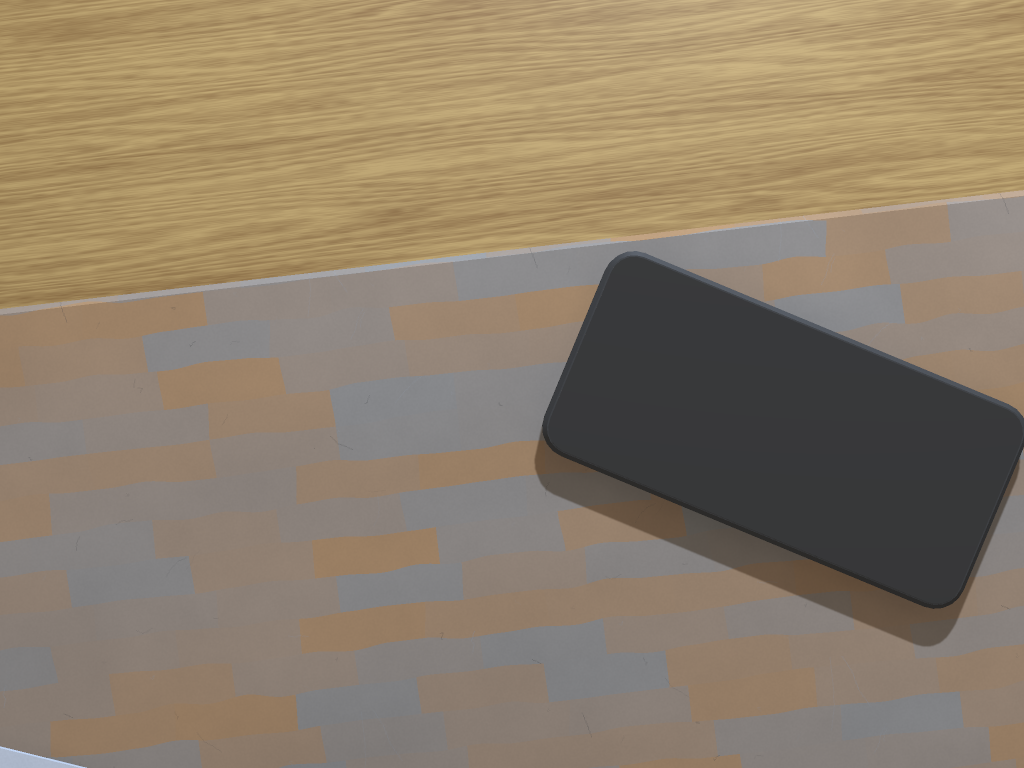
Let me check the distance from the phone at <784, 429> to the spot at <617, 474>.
5.8 cm.
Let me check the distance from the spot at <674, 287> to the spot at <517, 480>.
8.5 cm.
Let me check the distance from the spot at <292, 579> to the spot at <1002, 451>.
24.5 cm.
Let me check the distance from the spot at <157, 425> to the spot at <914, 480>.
25.8 cm.
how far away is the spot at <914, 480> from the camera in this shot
62.1 cm.
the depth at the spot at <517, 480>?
62.9 cm.
